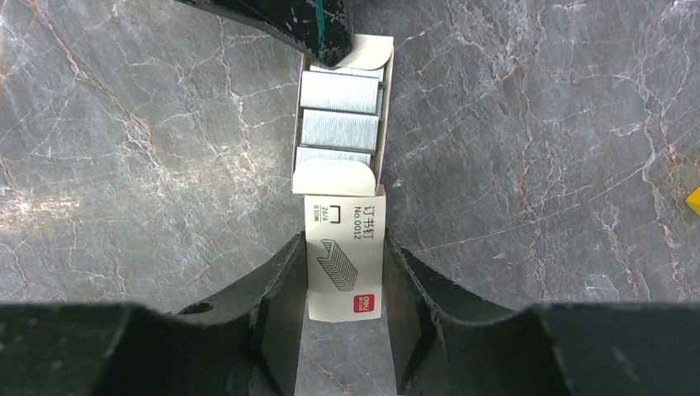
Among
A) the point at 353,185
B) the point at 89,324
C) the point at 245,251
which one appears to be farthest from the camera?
the point at 245,251

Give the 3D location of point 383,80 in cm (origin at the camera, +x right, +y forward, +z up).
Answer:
(1.2, 12.4, 4.1)

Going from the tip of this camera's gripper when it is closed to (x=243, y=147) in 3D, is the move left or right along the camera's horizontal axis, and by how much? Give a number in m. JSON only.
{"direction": "left", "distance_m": 0.040}

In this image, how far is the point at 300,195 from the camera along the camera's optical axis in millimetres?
148

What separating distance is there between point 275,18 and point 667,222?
0.182m

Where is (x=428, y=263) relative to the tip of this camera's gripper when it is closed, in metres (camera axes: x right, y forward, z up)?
(0.037, 0.009, -0.012)

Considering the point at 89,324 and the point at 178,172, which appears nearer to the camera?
the point at 89,324

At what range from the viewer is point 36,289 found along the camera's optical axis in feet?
0.512

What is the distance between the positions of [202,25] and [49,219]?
0.103 m

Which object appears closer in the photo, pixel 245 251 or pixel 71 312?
pixel 71 312

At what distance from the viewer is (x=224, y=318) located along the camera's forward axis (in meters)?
0.060

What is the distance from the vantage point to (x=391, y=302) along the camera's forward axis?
0.362 feet

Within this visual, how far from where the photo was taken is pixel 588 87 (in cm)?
13.9

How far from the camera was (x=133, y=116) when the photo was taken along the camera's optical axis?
13.7 cm

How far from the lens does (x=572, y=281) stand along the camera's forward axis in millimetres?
163

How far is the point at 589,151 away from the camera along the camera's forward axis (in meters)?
0.146

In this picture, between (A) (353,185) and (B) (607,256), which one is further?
(B) (607,256)

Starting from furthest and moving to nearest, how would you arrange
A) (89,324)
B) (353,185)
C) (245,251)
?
1. (245,251)
2. (353,185)
3. (89,324)

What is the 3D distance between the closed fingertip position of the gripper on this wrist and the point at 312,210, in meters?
0.025

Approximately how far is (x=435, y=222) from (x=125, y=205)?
13.0 cm

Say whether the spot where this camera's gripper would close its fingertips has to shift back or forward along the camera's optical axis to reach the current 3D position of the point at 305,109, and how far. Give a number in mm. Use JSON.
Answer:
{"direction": "back", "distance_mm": 24}

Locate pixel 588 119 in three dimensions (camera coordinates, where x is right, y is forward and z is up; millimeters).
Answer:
(96, 142, 32)

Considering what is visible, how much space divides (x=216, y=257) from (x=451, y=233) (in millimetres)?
103

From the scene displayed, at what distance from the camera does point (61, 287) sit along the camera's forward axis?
0.156m

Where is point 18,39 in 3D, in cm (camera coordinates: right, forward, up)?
(-11.9, 12.8, 5.8)

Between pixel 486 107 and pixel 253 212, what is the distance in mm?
103

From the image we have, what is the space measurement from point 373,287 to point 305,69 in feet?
0.278
